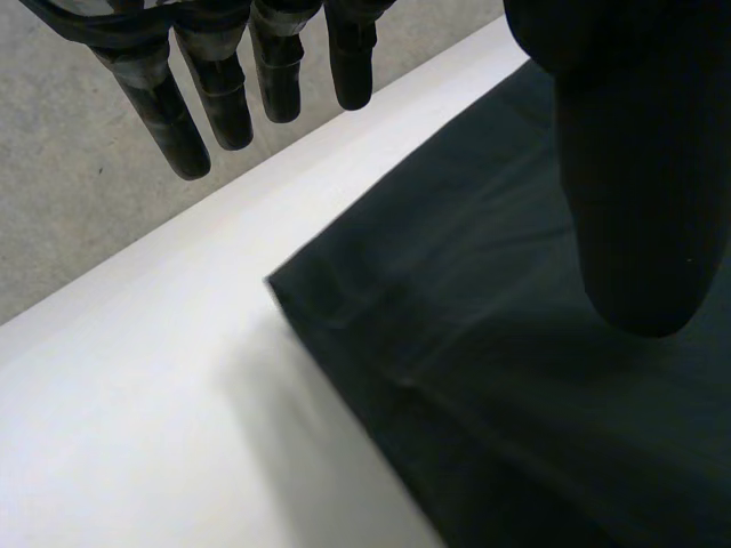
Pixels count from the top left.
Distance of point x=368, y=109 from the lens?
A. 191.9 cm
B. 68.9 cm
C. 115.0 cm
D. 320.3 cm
B
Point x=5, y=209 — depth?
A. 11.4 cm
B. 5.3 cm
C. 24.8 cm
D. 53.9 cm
D
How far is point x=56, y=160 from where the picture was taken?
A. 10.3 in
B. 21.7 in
B
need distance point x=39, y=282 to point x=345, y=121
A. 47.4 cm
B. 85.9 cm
A
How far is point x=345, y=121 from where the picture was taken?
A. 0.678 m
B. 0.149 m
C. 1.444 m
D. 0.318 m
A
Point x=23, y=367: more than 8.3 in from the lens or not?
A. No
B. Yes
B
